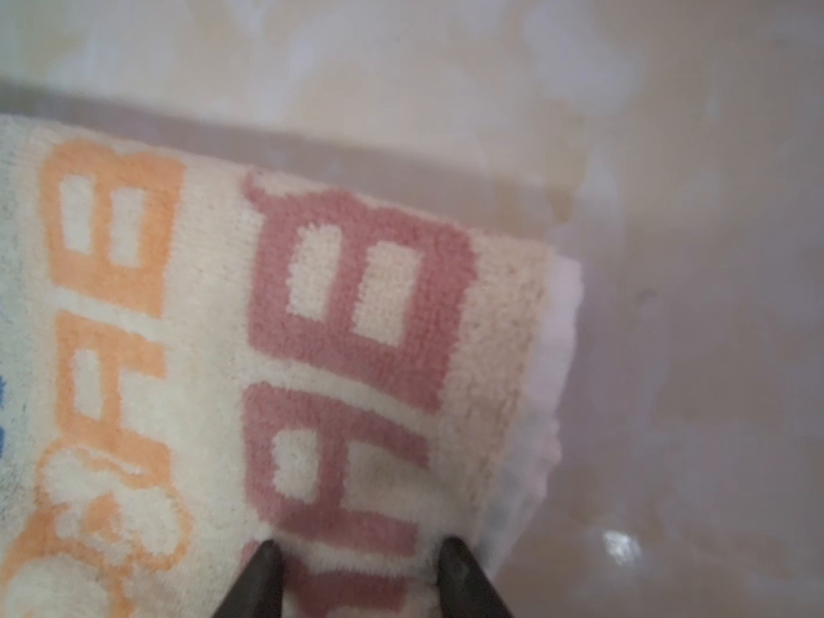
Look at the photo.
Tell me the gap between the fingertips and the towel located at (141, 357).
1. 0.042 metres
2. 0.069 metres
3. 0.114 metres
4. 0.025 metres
2

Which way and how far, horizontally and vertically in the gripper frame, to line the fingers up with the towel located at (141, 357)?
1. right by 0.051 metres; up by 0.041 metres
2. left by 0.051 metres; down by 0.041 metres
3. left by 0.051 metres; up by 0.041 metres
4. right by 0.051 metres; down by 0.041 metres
3

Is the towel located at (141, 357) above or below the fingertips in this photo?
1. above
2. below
1

